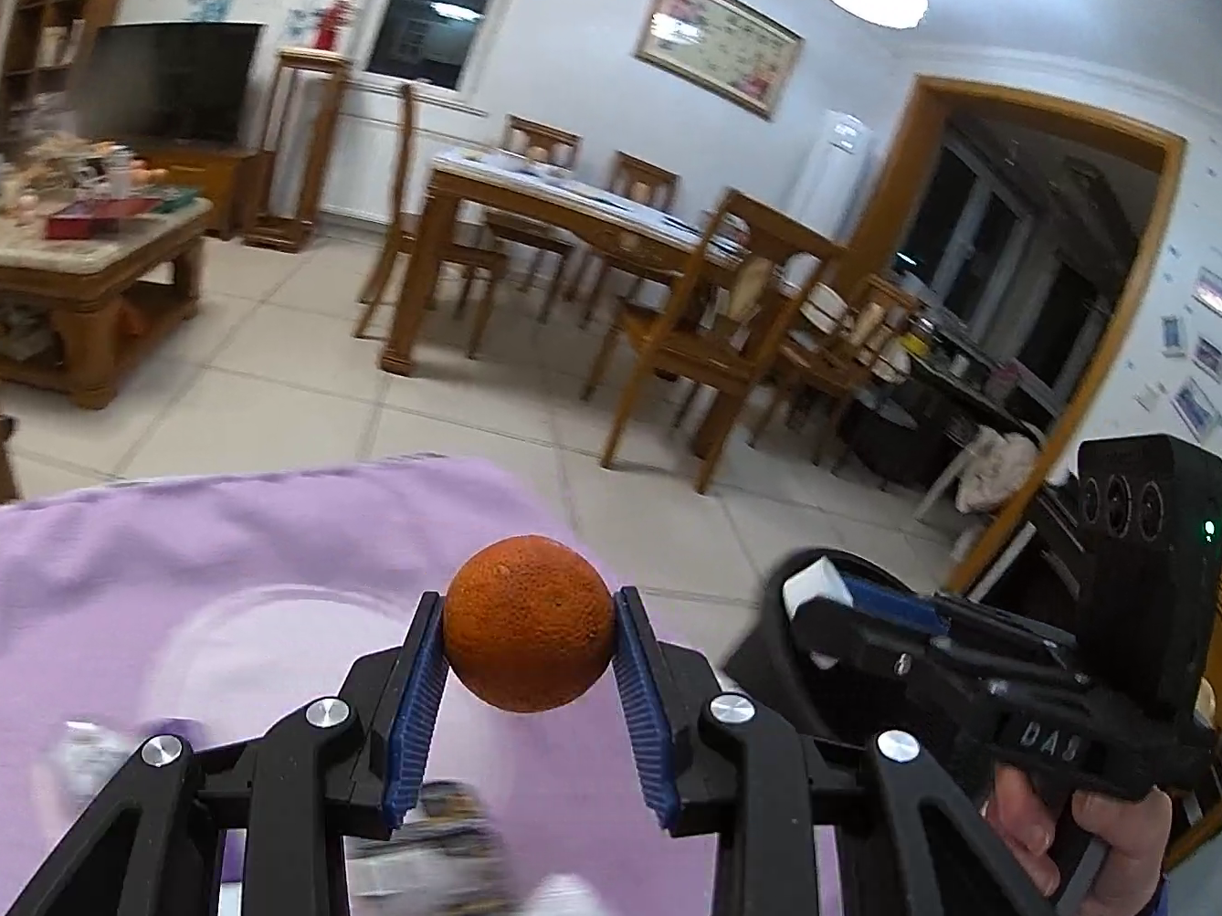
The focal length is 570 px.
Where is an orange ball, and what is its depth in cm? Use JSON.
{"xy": [525, 610], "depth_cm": 10.3}
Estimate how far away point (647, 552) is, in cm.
166.1
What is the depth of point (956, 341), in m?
3.32
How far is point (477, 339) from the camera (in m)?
2.26
